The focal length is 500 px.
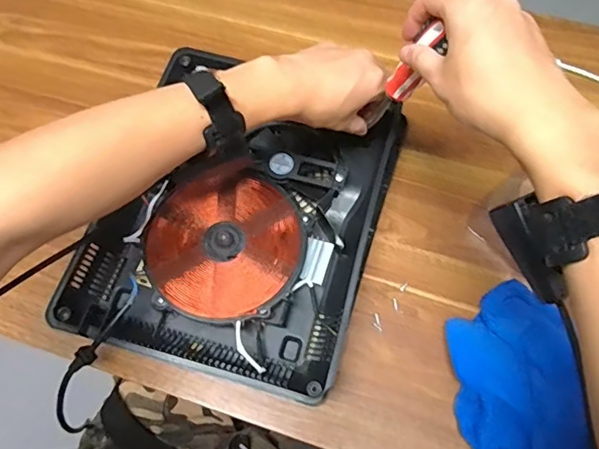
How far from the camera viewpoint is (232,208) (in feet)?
1.665

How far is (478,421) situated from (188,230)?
327 millimetres

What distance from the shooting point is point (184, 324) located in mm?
496

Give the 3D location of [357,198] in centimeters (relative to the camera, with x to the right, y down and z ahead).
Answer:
(6.3, -2.8, 53.6)

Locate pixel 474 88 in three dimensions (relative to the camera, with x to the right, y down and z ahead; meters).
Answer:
(0.106, -0.083, 0.302)

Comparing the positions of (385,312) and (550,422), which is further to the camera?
(385,312)

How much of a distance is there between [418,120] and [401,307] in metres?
0.230

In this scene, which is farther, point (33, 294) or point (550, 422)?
point (33, 294)

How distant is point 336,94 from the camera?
42.9 cm

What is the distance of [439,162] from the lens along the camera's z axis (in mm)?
591

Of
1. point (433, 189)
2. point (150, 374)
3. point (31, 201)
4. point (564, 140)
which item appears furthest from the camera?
point (433, 189)

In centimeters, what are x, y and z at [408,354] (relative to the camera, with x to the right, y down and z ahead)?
(10.8, 12.9, 49.2)

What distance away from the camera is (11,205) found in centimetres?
29.2

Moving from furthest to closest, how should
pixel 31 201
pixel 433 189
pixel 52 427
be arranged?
1. pixel 52 427
2. pixel 433 189
3. pixel 31 201

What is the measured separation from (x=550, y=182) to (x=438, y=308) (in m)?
0.268

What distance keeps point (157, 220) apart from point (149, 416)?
26.0 centimetres

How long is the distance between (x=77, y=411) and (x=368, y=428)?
0.394m

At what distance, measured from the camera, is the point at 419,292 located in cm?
52.1

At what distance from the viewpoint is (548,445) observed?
424mm

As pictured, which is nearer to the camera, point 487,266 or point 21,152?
point 21,152

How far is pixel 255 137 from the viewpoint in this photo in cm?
56.7

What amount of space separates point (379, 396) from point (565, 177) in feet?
0.964

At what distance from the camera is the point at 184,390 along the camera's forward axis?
1.625 ft
